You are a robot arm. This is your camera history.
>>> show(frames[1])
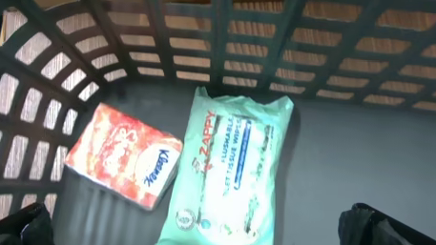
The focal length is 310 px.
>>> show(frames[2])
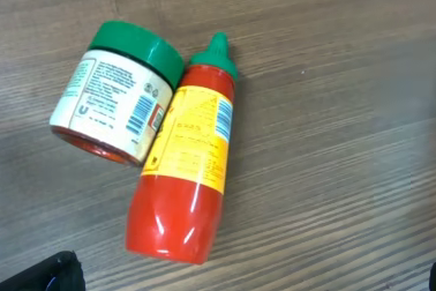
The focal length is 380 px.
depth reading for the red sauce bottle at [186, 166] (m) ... 0.243
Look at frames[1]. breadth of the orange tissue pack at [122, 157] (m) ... 0.074
